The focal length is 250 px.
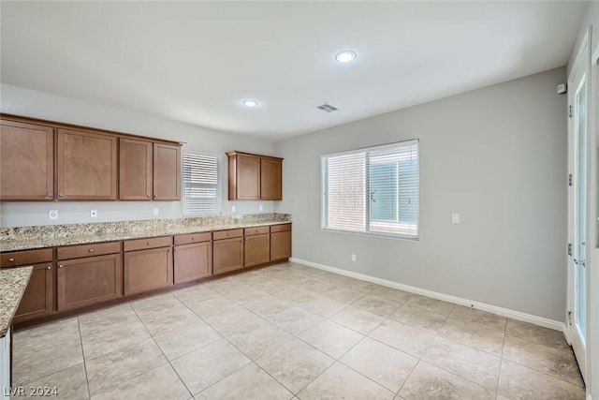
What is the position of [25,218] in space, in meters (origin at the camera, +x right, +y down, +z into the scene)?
(-3.27, 0.22, 3.00)

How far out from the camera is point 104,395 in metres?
1.75

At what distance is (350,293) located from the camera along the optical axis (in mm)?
3621

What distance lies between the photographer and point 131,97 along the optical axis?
10.7ft

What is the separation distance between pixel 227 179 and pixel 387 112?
10.3ft

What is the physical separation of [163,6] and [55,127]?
2.39 meters

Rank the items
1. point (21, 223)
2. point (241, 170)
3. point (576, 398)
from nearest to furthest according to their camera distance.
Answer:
point (576, 398) < point (21, 223) < point (241, 170)

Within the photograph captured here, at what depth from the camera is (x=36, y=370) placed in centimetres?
200

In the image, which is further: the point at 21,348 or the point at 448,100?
the point at 448,100

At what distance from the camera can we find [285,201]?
5590mm

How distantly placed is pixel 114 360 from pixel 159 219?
231 centimetres

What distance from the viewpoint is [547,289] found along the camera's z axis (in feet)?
8.63

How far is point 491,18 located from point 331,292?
11.1 ft

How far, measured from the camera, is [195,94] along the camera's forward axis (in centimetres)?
315

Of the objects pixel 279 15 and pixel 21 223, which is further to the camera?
pixel 21 223

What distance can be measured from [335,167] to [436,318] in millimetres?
2830

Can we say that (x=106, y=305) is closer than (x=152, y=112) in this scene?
Yes

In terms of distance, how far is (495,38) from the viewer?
2.08 m

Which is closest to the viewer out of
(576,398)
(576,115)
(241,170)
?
(576,398)

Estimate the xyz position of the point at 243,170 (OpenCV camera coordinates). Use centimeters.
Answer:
(-110, -59, 496)

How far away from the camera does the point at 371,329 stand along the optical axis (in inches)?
104

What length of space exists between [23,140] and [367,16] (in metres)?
3.76

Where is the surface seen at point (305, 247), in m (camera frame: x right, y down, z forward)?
(0.13, 0.98, 5.16)
